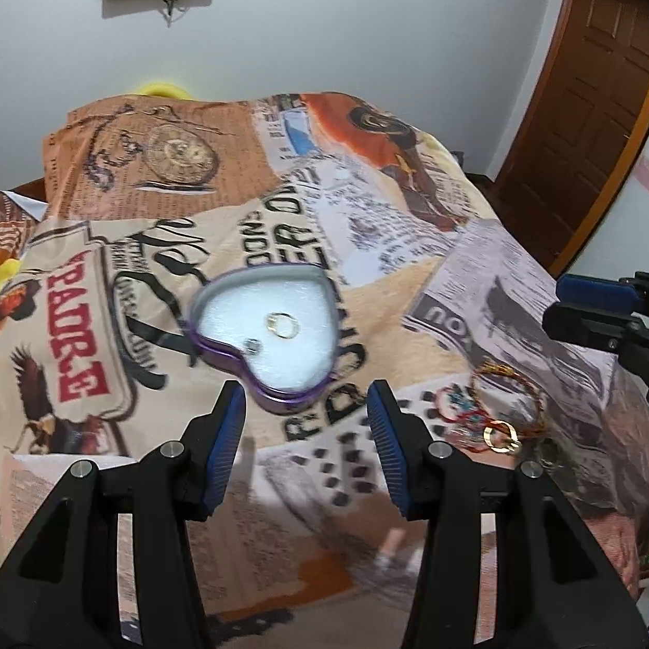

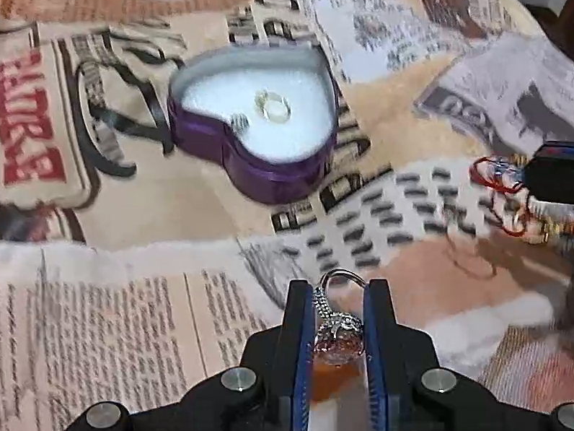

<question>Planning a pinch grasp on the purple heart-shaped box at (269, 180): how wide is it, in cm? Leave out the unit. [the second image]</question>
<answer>9.6</answer>
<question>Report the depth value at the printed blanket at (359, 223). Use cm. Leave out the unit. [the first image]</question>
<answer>31.1</answer>
